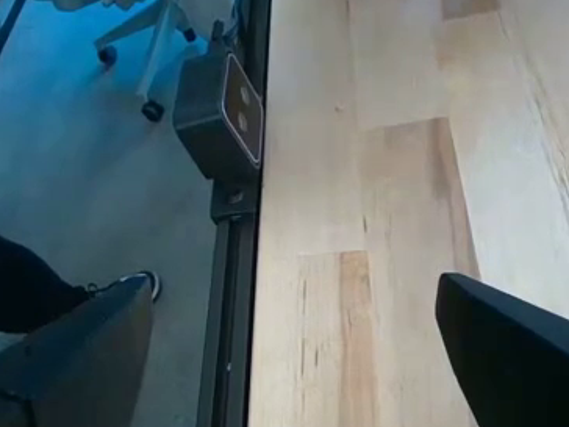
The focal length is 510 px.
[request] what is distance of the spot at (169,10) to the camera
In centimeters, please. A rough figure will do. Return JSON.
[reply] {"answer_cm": 164}
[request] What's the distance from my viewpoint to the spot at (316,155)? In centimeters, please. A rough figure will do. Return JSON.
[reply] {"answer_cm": 26}
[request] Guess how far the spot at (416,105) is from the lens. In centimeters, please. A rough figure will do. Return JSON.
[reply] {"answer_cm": 26}
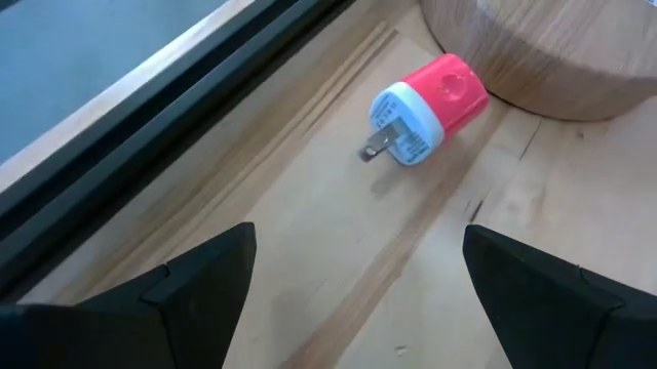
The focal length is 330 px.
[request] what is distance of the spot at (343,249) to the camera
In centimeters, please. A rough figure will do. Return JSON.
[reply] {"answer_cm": 13}
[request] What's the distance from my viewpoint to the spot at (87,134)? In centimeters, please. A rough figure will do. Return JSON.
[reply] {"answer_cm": 11}
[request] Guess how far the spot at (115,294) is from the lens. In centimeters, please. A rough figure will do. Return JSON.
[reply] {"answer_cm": 6}
